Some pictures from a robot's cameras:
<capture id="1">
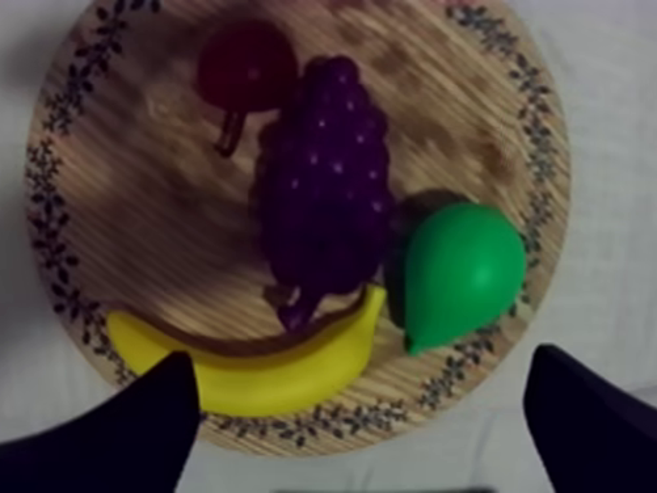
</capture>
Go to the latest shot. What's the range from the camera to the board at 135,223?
10.6 inches
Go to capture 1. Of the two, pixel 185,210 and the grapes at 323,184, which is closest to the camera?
the grapes at 323,184
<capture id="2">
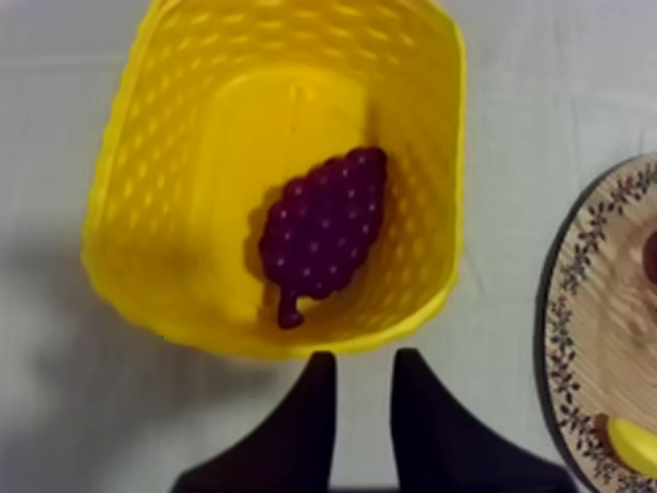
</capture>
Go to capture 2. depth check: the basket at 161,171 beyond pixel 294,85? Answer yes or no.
no
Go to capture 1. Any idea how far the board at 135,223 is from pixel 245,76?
4.2 inches
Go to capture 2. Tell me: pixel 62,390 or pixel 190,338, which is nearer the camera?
pixel 190,338
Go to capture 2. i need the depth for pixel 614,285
14.1 inches
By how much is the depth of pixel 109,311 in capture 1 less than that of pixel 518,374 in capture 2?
2.9 inches
